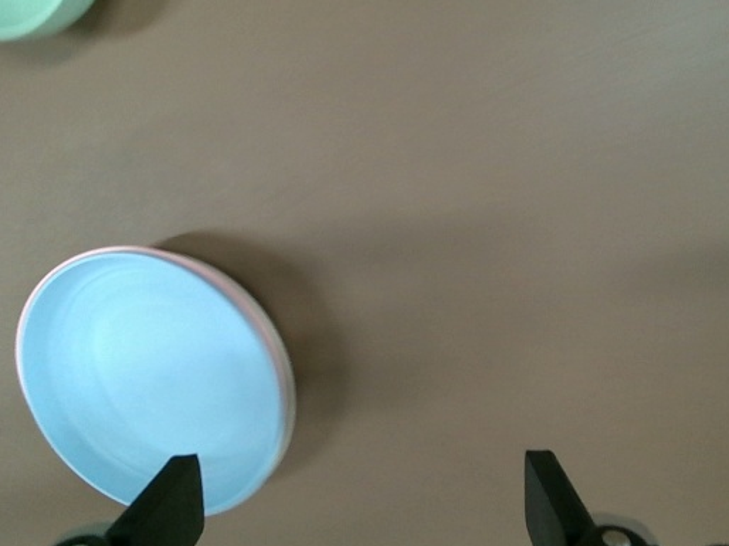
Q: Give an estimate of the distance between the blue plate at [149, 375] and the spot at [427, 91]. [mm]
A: Around 279 millimeters.
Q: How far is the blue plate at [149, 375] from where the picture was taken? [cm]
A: 40.9 centimeters, roughly.
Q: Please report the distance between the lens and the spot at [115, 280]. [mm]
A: 389 millimeters from the camera.
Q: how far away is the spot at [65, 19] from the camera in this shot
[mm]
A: Roughly 355 millimeters.
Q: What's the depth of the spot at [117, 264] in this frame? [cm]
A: I'd say 37.7 centimeters.
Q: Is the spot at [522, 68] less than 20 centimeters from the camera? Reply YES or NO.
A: NO
